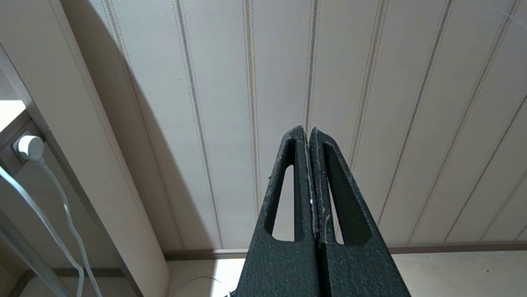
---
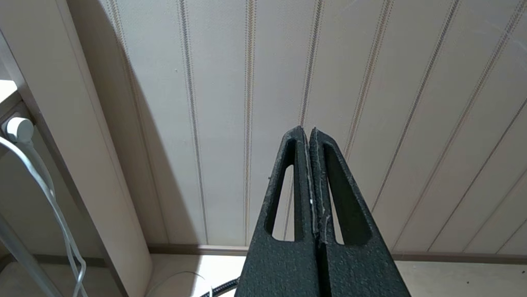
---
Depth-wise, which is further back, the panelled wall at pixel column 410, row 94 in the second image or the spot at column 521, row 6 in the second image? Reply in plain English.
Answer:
Probably the panelled wall at pixel column 410, row 94 in the second image.
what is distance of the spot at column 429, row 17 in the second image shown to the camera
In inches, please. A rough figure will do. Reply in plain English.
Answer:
About 22 inches from the camera.
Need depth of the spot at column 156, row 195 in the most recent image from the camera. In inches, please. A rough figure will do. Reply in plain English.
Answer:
About 38 inches from the camera.
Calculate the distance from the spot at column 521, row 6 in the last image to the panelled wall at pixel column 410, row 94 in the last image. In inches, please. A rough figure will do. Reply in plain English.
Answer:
Close to 9 inches.
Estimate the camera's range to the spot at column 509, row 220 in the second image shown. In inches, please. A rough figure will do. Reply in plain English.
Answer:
Maybe 33 inches.
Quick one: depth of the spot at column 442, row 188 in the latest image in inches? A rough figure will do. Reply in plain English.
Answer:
31 inches or so.
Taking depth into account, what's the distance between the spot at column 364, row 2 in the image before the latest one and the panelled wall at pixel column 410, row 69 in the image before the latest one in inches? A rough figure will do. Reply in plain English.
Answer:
I get 6 inches.
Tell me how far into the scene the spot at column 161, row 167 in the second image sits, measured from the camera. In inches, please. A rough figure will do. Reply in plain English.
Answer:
Estimated at 35 inches.
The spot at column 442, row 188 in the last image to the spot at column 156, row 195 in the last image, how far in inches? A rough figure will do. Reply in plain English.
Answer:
Estimated: 30 inches.
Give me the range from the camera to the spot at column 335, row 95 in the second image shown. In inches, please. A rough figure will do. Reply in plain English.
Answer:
Around 27 inches.
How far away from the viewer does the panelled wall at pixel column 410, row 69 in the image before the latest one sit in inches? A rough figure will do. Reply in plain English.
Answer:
It's about 24 inches away.
